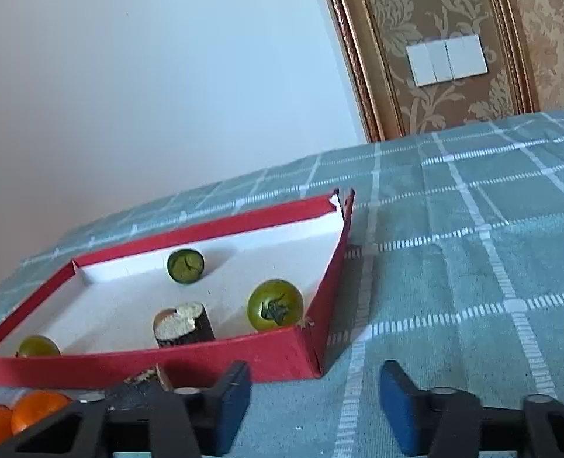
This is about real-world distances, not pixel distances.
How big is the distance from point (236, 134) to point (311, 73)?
0.683ft

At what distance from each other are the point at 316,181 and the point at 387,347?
35.3 cm

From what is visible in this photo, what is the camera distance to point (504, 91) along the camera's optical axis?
2.748ft

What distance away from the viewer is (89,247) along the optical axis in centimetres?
63.8

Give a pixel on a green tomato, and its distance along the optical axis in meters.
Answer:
(274,305), 0.240 meters

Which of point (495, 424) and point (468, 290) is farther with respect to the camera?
point (468, 290)

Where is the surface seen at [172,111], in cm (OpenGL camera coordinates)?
(-24.2, 26.0, -91.7)

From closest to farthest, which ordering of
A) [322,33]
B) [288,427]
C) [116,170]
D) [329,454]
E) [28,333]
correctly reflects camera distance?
1. [329,454]
2. [288,427]
3. [28,333]
4. [322,33]
5. [116,170]

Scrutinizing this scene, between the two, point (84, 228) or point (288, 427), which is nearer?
point (288, 427)

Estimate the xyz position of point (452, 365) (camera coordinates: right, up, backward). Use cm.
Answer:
(7.9, -6.2, -18.4)

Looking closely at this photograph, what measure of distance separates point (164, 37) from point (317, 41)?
330mm

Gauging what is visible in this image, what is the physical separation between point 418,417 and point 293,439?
4.11 inches

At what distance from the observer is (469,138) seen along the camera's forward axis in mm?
535

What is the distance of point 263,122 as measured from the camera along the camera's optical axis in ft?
3.058

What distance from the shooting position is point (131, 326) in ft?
1.067

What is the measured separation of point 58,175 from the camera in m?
0.946

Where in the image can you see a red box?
[145, 363]

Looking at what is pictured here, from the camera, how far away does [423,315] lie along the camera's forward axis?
22.8 cm

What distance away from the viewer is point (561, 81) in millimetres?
877
